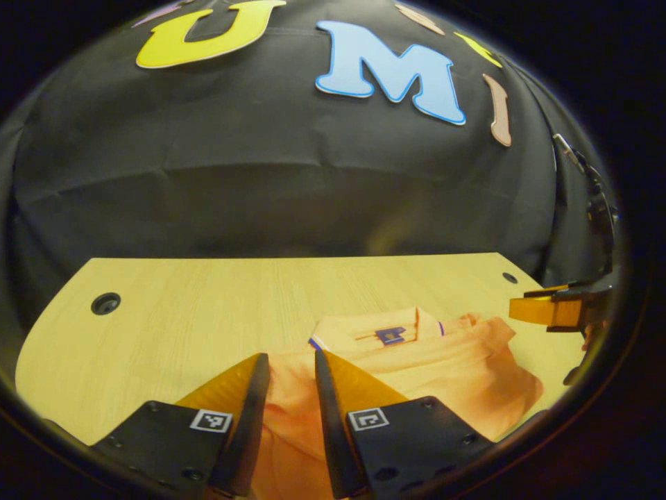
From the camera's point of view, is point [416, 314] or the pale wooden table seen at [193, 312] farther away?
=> point [416, 314]
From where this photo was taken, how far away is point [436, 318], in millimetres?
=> 294 mm
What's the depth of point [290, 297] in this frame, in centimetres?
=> 29.4 cm
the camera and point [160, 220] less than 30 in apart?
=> yes
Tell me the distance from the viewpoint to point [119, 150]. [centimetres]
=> 23.8 cm
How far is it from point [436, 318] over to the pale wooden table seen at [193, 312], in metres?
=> 0.338 m
